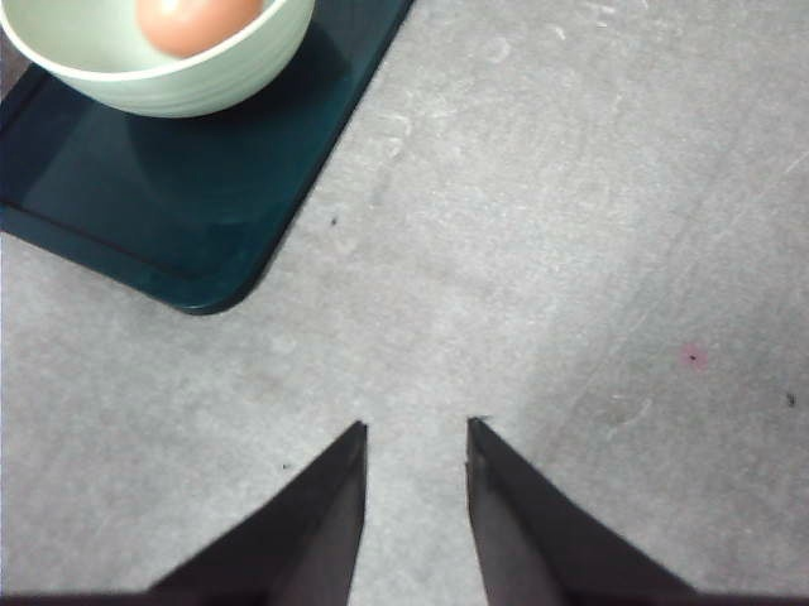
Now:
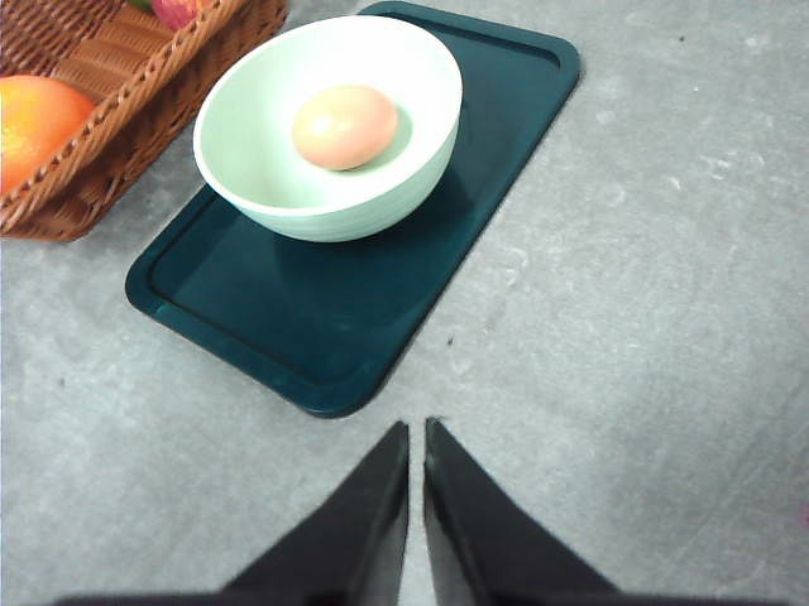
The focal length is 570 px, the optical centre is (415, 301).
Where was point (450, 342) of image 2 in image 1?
[334, 222]
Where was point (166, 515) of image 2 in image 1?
[34, 436]
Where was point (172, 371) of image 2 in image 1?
[20, 282]
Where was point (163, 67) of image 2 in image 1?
out of view
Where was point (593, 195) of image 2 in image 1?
[477, 51]
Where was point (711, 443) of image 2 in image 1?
[598, 295]
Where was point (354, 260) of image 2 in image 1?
[219, 140]
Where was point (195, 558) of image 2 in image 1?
[72, 475]
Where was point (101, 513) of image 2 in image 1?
out of view
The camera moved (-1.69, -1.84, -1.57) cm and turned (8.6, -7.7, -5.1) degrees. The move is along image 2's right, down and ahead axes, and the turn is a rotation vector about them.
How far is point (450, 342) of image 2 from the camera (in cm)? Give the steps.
In image 1: (334, 222)
Lens distortion: small
With the camera's turn undone = (334, 222) rotated by (-8.6, 7.7, 5.1) degrees = (415, 305)
Disparity in y = 305 - 342 = -37 px
Pixels from centre = 305 - 301 = 4 px
Depth = (focal length × move down - pixels from centre × move ahead) / disparity = (570 × (-1.84) - 4 × (-1.57)) / (-37) = (-1048.8 - (-6.28)) / (-37) = -1042.52 / (-37) = 28.2 cm
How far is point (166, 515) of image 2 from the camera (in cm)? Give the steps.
In image 1: (34, 436)
Lens distortion: small
With the camera's turn undone = (34, 436) rotated by (-8.6, 7.7, 5.1) degrees = (110, 485)
Disparity in x = 110 - 166 = -56 px
Pixels from centre = 110 - 415 = -305 px
Depth = (focal length × move right - pixels from centre × move ahead) / disparity = (570 × (-1.69) - (-305) × (-1.57)) / (-56) = (-963.3 - 478.85) / (-56) = -1442.15 / (-56) = 25.8 cm
